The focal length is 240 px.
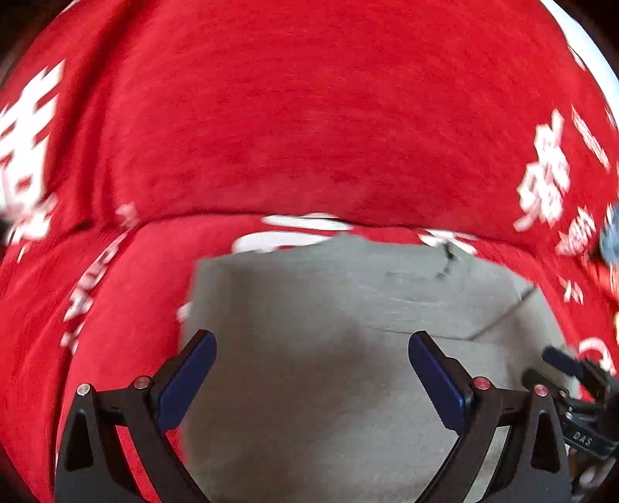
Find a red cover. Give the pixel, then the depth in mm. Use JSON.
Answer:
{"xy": [116, 310], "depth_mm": 170}

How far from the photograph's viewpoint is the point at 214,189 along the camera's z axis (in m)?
0.21

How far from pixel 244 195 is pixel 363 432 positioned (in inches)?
8.87

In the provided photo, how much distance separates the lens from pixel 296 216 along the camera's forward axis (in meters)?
0.26

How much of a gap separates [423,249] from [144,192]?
324mm

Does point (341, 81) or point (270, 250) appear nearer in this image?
point (341, 81)

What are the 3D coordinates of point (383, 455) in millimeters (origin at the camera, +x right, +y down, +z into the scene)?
(47, 127, 115)

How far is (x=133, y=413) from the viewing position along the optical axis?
4.6cm

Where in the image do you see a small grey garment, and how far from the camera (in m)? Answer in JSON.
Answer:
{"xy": [348, 302], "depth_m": 0.194}

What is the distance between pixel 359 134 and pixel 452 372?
0.18 meters

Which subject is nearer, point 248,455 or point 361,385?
point 248,455

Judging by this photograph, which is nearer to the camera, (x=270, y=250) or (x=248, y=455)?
(x=248, y=455)

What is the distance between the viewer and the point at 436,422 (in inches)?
5.14

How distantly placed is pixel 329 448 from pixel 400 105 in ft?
0.85

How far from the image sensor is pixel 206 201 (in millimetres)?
225

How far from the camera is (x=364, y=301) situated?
0.20m

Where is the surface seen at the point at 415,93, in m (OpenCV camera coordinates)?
(0.088, -0.144, 0.149)

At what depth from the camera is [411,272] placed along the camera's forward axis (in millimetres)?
230

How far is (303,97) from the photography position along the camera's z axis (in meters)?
0.15
